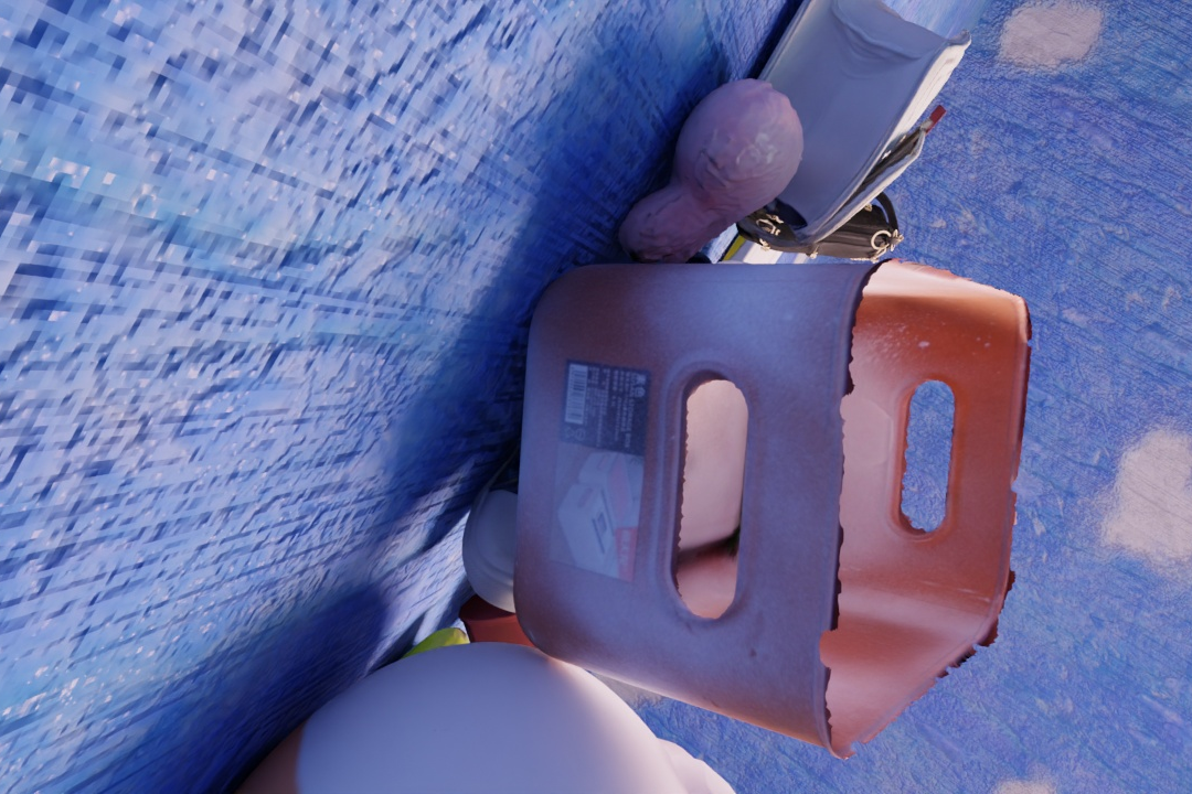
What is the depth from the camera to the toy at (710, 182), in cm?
48.2
